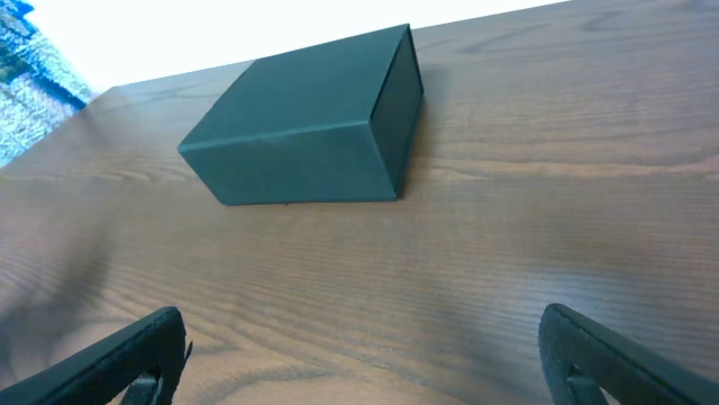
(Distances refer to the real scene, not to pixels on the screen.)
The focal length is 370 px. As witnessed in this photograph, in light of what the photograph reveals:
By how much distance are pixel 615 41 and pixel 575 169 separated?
211 mm

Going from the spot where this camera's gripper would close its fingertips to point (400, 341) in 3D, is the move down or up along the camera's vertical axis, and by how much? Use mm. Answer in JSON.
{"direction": "down", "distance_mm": 57}

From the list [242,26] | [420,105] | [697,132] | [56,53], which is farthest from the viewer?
[56,53]

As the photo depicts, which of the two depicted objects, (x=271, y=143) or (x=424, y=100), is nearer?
(x=271, y=143)

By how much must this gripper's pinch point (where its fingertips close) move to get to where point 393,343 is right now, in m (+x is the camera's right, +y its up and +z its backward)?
(0.025, -0.058, -0.142)

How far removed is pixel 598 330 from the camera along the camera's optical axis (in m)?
0.077

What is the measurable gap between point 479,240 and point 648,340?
111mm

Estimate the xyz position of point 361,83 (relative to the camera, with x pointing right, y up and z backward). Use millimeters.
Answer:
(4, 98, -307)

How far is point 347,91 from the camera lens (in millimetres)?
305

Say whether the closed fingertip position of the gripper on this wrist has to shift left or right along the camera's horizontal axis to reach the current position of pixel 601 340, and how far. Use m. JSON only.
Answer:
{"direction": "right", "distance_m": 0.051}

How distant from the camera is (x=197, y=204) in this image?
42.5 centimetres

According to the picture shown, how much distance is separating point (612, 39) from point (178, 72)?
86.4 centimetres

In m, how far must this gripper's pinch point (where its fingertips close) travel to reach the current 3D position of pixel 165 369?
0.048

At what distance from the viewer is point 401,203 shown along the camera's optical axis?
1.061 ft

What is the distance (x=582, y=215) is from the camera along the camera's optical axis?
259 mm

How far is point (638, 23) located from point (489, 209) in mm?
317

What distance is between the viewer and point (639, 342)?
0.195 m

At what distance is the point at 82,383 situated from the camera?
6.4 cm

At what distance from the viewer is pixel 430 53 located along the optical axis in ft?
1.671

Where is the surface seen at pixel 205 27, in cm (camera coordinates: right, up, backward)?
(-31.6, 36.1, -75.6)

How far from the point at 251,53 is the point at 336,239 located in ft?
1.959

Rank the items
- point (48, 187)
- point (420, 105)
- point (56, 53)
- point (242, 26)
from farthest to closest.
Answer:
point (56, 53)
point (242, 26)
point (48, 187)
point (420, 105)

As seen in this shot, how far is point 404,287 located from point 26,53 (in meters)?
1.031

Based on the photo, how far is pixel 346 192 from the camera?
13.01 inches

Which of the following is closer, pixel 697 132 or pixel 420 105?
pixel 697 132

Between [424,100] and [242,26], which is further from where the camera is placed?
[242,26]

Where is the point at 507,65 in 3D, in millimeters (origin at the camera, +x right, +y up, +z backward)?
(177, 158, -424)
